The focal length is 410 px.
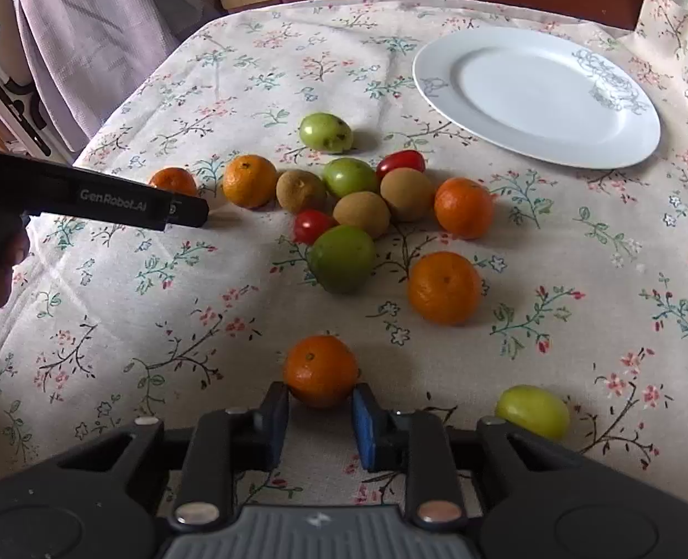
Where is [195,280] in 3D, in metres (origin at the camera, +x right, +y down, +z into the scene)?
(-0.083, 0.000, 0.221)

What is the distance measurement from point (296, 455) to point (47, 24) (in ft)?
2.438

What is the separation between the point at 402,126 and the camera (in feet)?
0.894

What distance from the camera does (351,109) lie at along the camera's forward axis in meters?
0.291

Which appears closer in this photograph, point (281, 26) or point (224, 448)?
point (224, 448)

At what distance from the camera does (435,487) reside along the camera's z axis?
2.51 inches

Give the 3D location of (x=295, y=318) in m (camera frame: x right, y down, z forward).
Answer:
(-0.023, 0.019, 0.198)

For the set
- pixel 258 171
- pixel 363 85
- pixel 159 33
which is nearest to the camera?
pixel 258 171

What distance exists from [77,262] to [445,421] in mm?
256

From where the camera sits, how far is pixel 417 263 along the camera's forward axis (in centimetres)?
18.7

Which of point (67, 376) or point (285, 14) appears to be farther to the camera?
point (285, 14)

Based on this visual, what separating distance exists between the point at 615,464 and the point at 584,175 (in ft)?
0.573

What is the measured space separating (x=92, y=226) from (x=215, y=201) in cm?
10.5

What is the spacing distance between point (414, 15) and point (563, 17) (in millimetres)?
172

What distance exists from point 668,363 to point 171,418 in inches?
9.62

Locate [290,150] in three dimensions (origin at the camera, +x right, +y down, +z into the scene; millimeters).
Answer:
(-37, -90, 277)

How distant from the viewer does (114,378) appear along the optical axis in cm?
19.2

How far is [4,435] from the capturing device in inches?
6.98

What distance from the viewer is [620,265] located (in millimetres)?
187

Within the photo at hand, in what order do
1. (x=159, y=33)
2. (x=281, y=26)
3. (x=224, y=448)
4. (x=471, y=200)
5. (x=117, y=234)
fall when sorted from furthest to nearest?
(x=159, y=33) → (x=281, y=26) → (x=117, y=234) → (x=471, y=200) → (x=224, y=448)

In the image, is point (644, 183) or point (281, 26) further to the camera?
point (281, 26)

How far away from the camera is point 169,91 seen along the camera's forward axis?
36.3 centimetres

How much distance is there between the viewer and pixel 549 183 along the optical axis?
0.224 meters
